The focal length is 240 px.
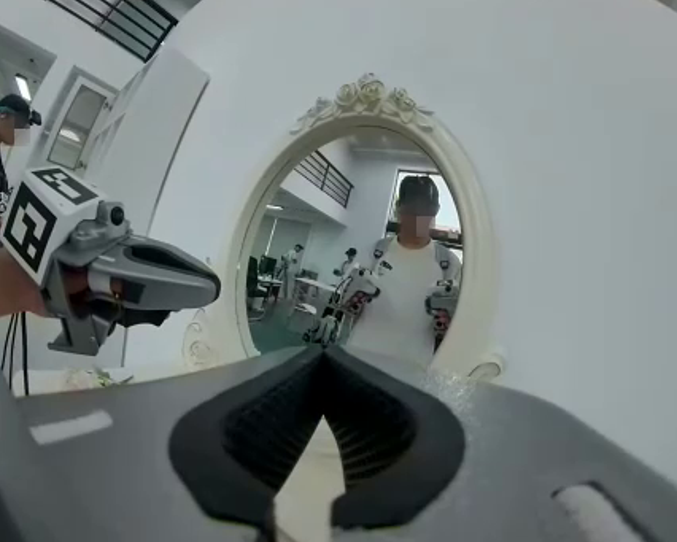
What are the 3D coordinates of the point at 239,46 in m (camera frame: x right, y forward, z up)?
(-0.413, 0.695, 0.928)

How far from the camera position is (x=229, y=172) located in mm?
576

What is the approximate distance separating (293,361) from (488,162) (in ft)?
1.236

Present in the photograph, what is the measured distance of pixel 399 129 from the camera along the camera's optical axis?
1.230ft

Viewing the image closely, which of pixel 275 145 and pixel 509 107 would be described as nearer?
pixel 509 107

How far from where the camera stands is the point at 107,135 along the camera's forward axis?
71.9 cm

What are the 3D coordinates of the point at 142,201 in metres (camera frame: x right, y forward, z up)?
(-0.776, 0.752, 0.254)

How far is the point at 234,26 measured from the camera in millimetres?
775

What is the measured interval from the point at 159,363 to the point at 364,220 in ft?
2.436

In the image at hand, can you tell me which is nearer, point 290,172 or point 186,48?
point 290,172

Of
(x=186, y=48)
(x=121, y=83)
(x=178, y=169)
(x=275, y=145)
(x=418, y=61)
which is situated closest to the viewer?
(x=418, y=61)

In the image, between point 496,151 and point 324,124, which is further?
point 324,124

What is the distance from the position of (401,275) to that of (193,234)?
0.588 metres

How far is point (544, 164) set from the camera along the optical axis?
275mm

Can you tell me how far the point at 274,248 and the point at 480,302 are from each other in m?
0.406

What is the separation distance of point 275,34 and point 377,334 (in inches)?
38.94

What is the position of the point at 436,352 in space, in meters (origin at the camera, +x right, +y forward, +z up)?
(0.138, 0.331, -0.117)

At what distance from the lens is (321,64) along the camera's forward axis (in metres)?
0.462

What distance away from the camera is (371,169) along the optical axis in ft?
1.405

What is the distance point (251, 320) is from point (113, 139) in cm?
84.6

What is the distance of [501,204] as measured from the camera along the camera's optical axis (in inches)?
11.84

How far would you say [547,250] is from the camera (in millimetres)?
276

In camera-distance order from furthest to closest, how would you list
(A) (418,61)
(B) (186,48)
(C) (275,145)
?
(B) (186,48)
(C) (275,145)
(A) (418,61)
